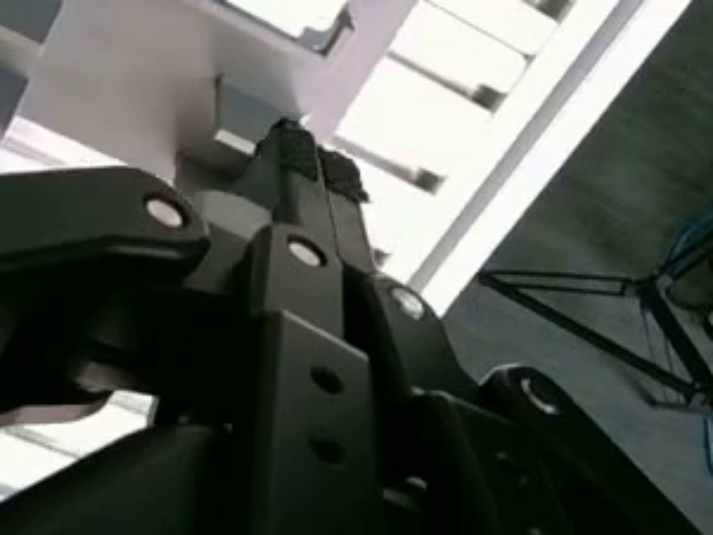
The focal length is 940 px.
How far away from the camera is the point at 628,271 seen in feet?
4.883

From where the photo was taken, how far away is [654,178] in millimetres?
1399

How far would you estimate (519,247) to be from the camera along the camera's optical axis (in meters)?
1.438

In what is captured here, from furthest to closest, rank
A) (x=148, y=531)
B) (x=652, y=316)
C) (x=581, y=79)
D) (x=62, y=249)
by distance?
(x=652, y=316)
(x=581, y=79)
(x=62, y=249)
(x=148, y=531)

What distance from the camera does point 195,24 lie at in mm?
320

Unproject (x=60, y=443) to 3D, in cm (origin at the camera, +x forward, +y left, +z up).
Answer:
(43.1, 14.0, -8.3)

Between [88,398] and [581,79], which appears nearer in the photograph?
[88,398]

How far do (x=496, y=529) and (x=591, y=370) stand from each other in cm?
153.3

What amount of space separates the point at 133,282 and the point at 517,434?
44mm

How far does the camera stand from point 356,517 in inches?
3.07

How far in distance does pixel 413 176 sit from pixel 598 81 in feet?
0.248

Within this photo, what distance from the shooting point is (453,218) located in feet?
1.267

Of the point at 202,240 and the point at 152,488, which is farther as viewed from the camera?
the point at 202,240

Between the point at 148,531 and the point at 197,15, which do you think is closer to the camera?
the point at 148,531

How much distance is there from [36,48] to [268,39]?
78mm

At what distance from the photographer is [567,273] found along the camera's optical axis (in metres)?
1.472

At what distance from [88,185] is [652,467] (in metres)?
1.717

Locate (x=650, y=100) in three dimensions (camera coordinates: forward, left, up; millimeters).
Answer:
(1323, -391, 226)

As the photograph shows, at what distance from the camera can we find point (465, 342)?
151.1 cm

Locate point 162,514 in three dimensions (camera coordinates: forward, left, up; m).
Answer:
(0.076, 0.016, -0.020)

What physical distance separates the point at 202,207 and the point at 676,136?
132.5cm

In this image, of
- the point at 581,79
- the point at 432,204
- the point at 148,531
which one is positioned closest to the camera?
the point at 148,531

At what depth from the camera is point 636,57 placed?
355 millimetres
